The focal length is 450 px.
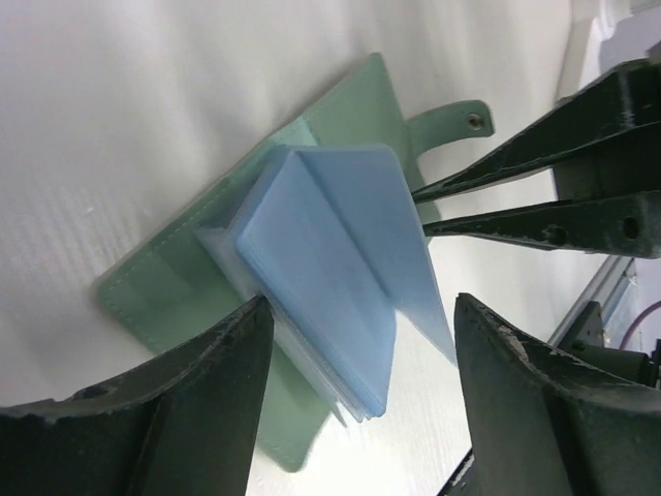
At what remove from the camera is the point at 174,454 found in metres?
0.074

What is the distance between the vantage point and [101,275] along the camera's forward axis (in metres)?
0.138

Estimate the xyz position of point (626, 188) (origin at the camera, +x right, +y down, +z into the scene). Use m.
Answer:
(0.110, -0.022, 0.156)

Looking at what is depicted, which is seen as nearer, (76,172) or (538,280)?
(76,172)

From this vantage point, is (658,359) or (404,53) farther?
(658,359)

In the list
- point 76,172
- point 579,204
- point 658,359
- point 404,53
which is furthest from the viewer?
point 658,359

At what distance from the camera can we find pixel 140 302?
145 mm

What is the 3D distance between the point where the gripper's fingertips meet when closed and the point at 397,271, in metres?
0.042

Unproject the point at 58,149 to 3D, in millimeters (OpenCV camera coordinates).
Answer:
(-75, -27, 130)

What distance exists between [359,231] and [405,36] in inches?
4.85

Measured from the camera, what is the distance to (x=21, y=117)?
0.124 metres

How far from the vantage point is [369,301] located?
192mm

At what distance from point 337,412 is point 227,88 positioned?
14.1 cm

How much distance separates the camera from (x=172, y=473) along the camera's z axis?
7.4 cm

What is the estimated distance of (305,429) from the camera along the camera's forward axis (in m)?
0.191

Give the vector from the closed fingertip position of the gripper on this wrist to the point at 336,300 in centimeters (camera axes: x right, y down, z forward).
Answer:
(-0.9, 0.1, 2.2)

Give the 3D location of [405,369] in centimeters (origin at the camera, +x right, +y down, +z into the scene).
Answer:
(4.1, 6.6, 23.9)

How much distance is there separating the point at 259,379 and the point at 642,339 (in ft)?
2.351

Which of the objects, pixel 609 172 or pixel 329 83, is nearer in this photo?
pixel 609 172

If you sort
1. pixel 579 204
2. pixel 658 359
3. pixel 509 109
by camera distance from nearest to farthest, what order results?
pixel 579 204 < pixel 509 109 < pixel 658 359

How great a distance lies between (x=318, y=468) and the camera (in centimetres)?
19.7

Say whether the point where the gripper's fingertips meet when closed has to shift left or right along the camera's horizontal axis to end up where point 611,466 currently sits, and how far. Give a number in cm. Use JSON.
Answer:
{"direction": "right", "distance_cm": 2.4}

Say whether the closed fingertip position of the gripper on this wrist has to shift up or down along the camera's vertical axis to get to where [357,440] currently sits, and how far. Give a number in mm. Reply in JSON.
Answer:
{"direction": "down", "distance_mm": 74}

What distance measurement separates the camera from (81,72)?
134mm

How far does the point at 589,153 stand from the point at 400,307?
104 mm

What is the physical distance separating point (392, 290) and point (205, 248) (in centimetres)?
8.4
